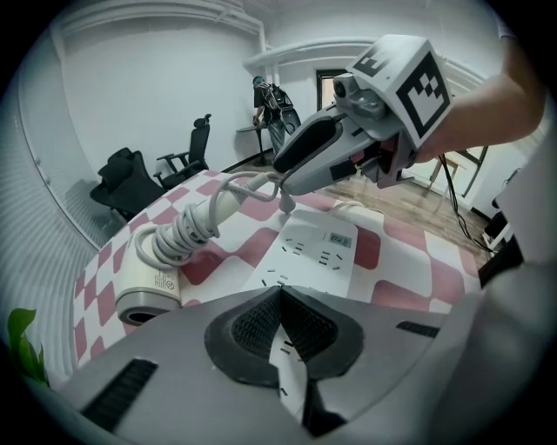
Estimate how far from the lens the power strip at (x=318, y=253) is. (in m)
Roughly 0.139 meters.
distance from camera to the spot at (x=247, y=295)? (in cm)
I'd estimate 8.7 centimeters.
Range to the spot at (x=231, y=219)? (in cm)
23.4 centimeters, roughly.
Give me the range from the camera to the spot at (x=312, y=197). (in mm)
About 259 millimeters from the camera.
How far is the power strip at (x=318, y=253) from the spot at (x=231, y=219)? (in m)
approx 0.169 meters
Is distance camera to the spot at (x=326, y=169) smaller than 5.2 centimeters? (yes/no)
no
